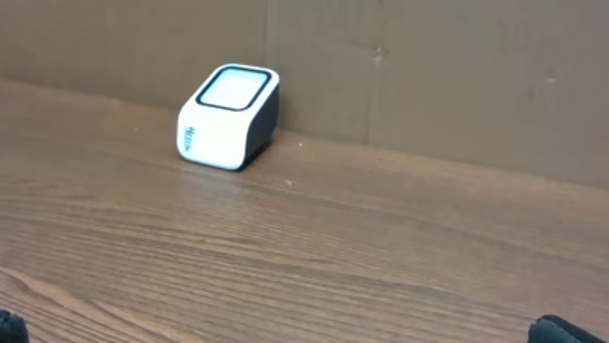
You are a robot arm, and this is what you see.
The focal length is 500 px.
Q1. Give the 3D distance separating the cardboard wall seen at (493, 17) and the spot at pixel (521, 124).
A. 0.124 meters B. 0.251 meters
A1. A

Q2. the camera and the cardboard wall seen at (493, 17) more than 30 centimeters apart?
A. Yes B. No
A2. A

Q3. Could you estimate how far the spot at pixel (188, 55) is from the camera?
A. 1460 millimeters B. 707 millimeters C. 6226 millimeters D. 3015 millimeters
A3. B

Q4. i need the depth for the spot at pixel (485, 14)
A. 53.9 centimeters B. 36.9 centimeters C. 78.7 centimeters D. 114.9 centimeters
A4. A

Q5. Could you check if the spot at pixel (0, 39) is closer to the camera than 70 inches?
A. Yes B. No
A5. A

